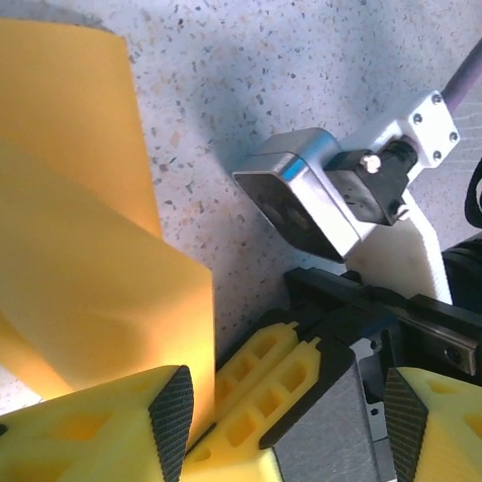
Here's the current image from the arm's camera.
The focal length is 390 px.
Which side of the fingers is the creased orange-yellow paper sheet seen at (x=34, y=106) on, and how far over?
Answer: left 6.5 cm
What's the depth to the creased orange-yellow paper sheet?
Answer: 9.9 cm
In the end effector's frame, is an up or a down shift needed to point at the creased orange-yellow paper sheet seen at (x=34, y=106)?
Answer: up
